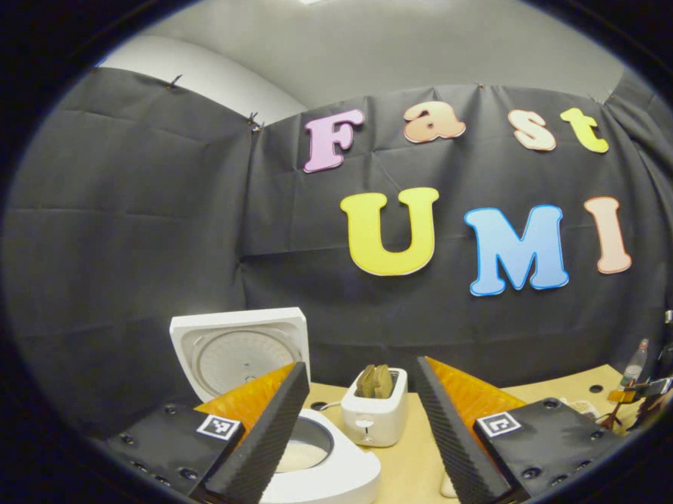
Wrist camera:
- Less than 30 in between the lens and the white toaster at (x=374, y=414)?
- yes
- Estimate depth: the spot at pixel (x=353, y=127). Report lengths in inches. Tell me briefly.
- Approximately 37.1 in.
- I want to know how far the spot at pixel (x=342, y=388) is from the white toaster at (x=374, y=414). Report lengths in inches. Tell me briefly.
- They're about 16.8 in apart.
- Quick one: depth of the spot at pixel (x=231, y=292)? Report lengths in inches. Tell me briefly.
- Somewhere near 38.1 in.
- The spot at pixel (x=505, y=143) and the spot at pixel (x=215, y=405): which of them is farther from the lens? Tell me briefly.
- That would be the spot at pixel (x=505, y=143).
